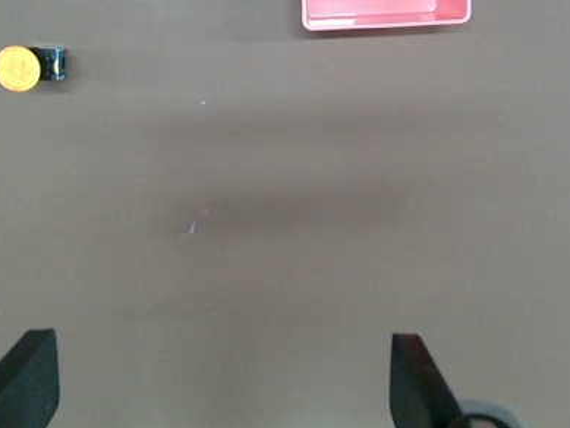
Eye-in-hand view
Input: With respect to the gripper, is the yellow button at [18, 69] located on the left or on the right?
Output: left
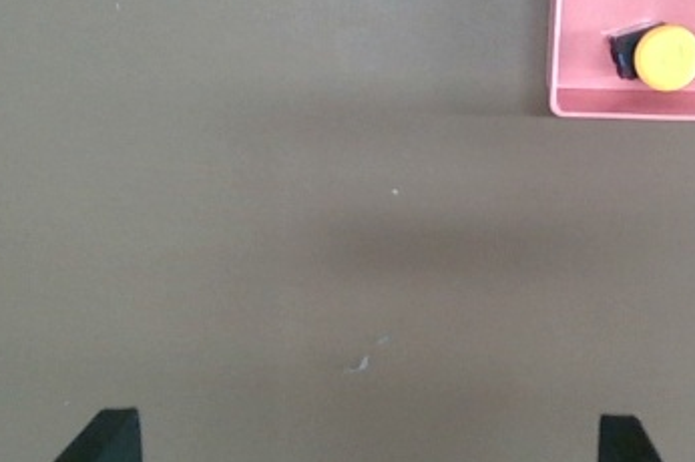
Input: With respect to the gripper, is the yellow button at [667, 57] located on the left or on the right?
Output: right
